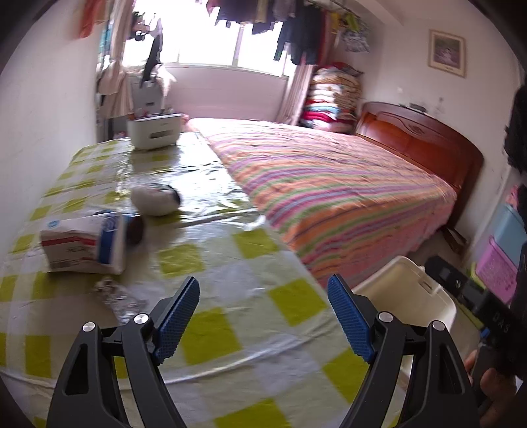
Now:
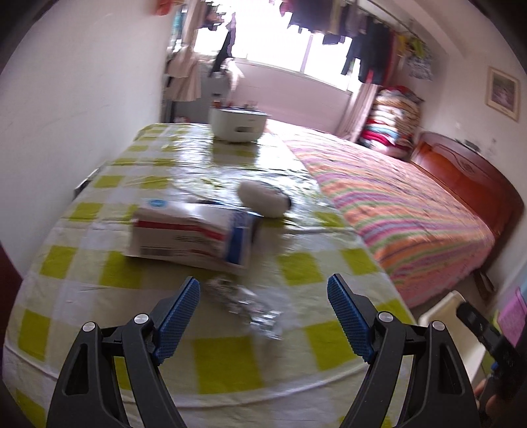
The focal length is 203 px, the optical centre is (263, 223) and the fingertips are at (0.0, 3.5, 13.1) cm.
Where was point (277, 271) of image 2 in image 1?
[156, 266]
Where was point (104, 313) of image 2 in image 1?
[34, 321]
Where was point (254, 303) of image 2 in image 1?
[128, 298]
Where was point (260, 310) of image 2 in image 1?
[133, 304]
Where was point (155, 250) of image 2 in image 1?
[59, 263]
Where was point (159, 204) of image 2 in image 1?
[54, 224]
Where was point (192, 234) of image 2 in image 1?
[76, 244]
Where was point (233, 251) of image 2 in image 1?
[103, 253]
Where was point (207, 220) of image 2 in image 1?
[83, 229]
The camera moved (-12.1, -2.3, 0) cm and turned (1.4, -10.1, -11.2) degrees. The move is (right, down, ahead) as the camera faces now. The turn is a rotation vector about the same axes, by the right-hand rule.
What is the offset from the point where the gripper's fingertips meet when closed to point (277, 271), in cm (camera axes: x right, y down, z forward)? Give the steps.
Same point in image 1: (156, 266)
Lens distortion: too large to triangulate
Depth by eye ≈ 25.2 cm
Right of the camera = (x - centre x) * depth / focal length = (277 - 263) * 25.2 / 203 = 1.7 cm
Down from the camera = (y - centre y) * depth / focal length = (271 - 223) * 25.2 / 203 = 6.0 cm
From the fingertips = (right, down, depth) - fingertips = (1.7, 6.0, 25.2) - (0.0, 3.5, 13.1) = (1.7, 2.5, 12.1) cm
Between the fingers? no
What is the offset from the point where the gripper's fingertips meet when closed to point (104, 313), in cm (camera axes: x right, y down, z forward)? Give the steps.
Same point in image 1: (34, 321)
Lens distortion: too large to triangulate
Depth by eye ≈ 14.3 cm
Right of the camera ≈ -16.1 cm
Down from the camera ≈ 9.1 cm
From the fingertips = (right, down, depth) - fingertips = (-16.1, 9.1, 14.3) - (0.0, 3.5, 13.1) = (-16.1, 5.6, 1.2) cm
Between the fingers? no
